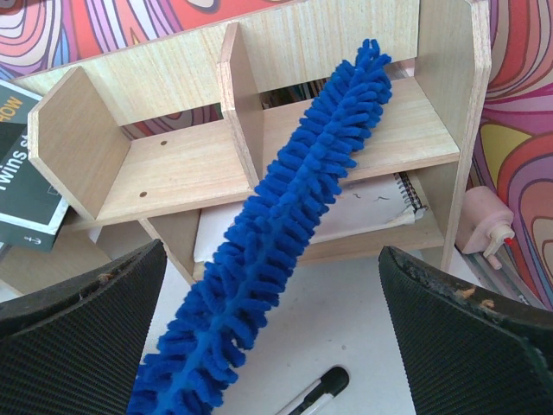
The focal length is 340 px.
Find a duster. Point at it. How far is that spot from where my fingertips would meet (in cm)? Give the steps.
Where the fingertips would meet: pixel (271, 251), depth ≈ 14.9 cm
Duster: pixel (294, 216), depth ≈ 25.1 cm
Ahead = object depth - fingertip depth = 25.1 - 14.9 = 10.2 cm
Right of the fingertips ≈ 1.5 cm
Down from the fingertips ≈ -1.3 cm
Total distance = √(ahead² + right² + down²) = √(10.2² + 1.5² + (-1.3)²) = 10.4 cm
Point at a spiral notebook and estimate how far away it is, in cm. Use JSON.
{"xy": [380, 203], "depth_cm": 42.0}
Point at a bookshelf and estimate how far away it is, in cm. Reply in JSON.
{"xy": [173, 164], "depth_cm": 39.8}
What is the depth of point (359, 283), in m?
0.513
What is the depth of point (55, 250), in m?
0.536
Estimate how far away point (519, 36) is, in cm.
36.5
